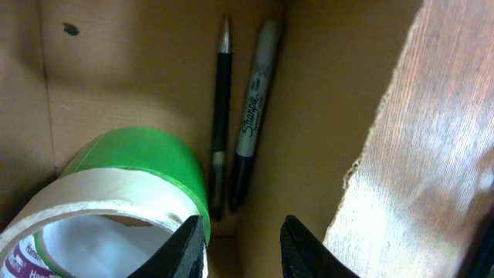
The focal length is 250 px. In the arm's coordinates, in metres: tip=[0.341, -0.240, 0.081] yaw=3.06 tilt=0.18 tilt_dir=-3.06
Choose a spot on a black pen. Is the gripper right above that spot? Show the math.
Black pen: at (221, 100)
Spot straight below the gripper: (224, 137)
Offset right in the image ~ -0.001 m
Offset up in the image ~ 0.026 m
Image right, in the arm's axes = (cos(yaw), sin(yaw)) = (cos(3.06), sin(3.06)) = (-0.997, 0.082)
Image up, in the arm's axes = (-sin(yaw), cos(yaw)) = (-0.082, -0.997)
Move = offset right * image right + offset up * image up = -0.001 * (-0.997, 0.082) + 0.026 * (-0.082, -0.997) = (-0.001, -0.026) m
New position = tip + move = (0.341, -0.240) + (-0.001, -0.026) = (0.340, -0.266) m
Distance to move = sqrt((-0.001)**2 + (-0.026)**2) = 0.026 m
Lined up (within 0.02 m)? 0.026 >= 0.02, so no
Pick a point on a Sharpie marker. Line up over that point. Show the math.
Sharpie marker: at (253, 108)
Spot straight below the gripper: (224, 137)
Offset right in the image ~ 0.019 m
Offset up in the image ~ 0.021 m
Image right, in the arm's axes = (cos(yaw), sin(yaw)) = (cos(3.06), sin(3.06)) = (-0.997, 0.082)
Image up, in the arm's axes = (-sin(yaw), cos(yaw)) = (-0.082, -0.997)
Move = offset right * image right + offset up * image up = 0.019 * (-0.997, 0.082) + 0.021 * (-0.082, -0.997) = (-0.021, -0.019) m
New position = tip + move = (0.341, -0.240) + (-0.021, -0.019) = (0.320, -0.259) m
Distance to move = sqrt((-0.021)**2 + (-0.019)**2) = 0.028 m
Lined up before moving (within 0.02 m)? 0.028 >= 0.02, so no
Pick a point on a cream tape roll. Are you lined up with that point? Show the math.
Cream tape roll: at (92, 196)
Spot straight below the gripper: (224, 137)
Offset right in the image ~ -0.057 m
Offset up in the image ~ 0.010 m (as if seen from straight overhead; perspective puts the point's pixel below the landing spot)
Image right, in the arm's axes = (cos(yaw), sin(yaw)) = (cos(3.06), sin(3.06)) = (-0.997, 0.082)
Image up, in the arm's axes = (-sin(yaw), cos(yaw)) = (-0.082, -0.997)
Move = offset right * image right + offset up * image up = -0.057 * (-0.997, 0.082) + 0.010 * (-0.082, -0.997) = (0.056, -0.015) m
New position = tip + move = (0.341, -0.240) + (0.056, -0.015) = (0.397, -0.255) m
Distance to move = sqrt(0.056**2 + (-0.015)**2) = 0.058 m
Lined up (within 0.02 m)? 0.058 >= 0.02, so no
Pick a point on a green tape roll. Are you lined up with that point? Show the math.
Green tape roll: at (154, 157)
Spot straight below the gripper: (224, 137)
Offset right in the image ~ -0.040 m
Offset up in the image ~ 0.007 m (as if seen from straight overhead; perspective puts the point's pixel below the landing spot)
Image right, in the arm's axes = (cos(yaw), sin(yaw)) = (cos(3.06), sin(3.06)) = (-0.997, 0.082)
Image up, in the arm's axes = (-sin(yaw), cos(yaw)) = (-0.082, -0.997)
Move = offset right * image right + offset up * image up = -0.040 * (-0.997, 0.082) + 0.007 * (-0.082, -0.997) = (0.039, -0.010) m
New position = tip + move = (0.341, -0.240) + (0.039, -0.010) = (0.380, -0.250) m
Distance to move = sqrt(0.039**2 + (-0.010)**2) = 0.040 m
Lined up (within 0.02 m)? 0.040 >= 0.02, so no
